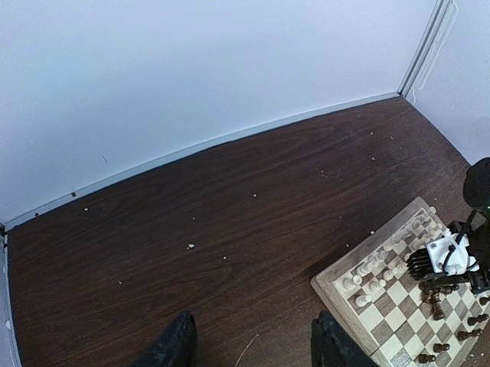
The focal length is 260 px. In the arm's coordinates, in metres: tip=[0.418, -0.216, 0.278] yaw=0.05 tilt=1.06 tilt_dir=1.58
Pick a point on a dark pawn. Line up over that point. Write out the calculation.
Dark pawn: pixel (439, 348)
Spot straight below the gripper: (240, 346)
Offset right in the picture ≈ 0.298 m
Offset up in the picture ≈ -0.043 m
Picture right, in the arm's axes = (cos(yaw), sin(yaw)) = (cos(0.05), sin(0.05)) = (0.999, 0.050)
Picture up, in the arm's axes = (-sin(yaw), cos(yaw)) = (-0.050, 0.999)
Move = offset right * picture right + offset up * picture up = 0.298 * (0.999, 0.050) + (-0.043) * (-0.050, 0.999) = (0.300, -0.028) m
New position = tip + move = (0.418, -0.216) + (0.300, -0.028) = (0.718, -0.244) m
Distance to move = sqrt(0.300^2 + (-0.028)^2) = 0.301 m
Lined up before moving (within 0.02 m)? 0.301 >= 0.02, so no
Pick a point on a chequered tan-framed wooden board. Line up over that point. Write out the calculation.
Chequered tan-framed wooden board: pixel (395, 329)
Spot straight below the gripper: (240, 346)
Offset right in the picture ≈ 0.222 m
Offset up in the picture ≈ 0.004 m
Picture right, in the arm's axes = (cos(yaw), sin(yaw)) = (cos(0.05), sin(0.05)) = (0.999, 0.050)
Picture up, in the arm's axes = (-sin(yaw), cos(yaw)) = (-0.050, 0.999)
Move = offset right * picture right + offset up * picture up = 0.222 * (0.999, 0.050) + 0.004 * (-0.050, 0.999) = (0.222, 0.015) m
New position = tip + move = (0.418, -0.216) + (0.222, 0.015) = (0.640, -0.201) m
Distance to move = sqrt(0.222^2 + 0.015^2) = 0.223 m
Lined up before moving (within 0.02 m)? 0.223 >= 0.02, so no
